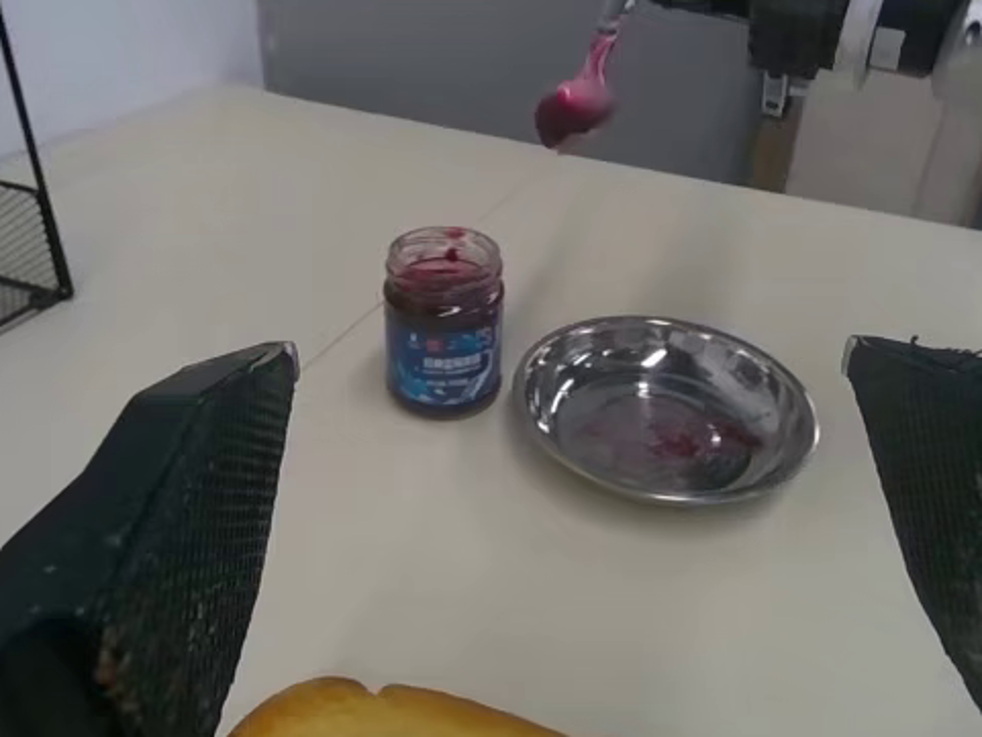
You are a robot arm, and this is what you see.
Query: closer to camera: the bread slice or the jam located at (442, 290)?
Result: bread slice
Query: Set the gripper width for the jam located at (442, 290): how wide is it? [m]
Result: 0.051
Query: Please estimate the real-world length of the jam located at (442, 290), taking its longest visible dimension. [m]
Result: 0.086
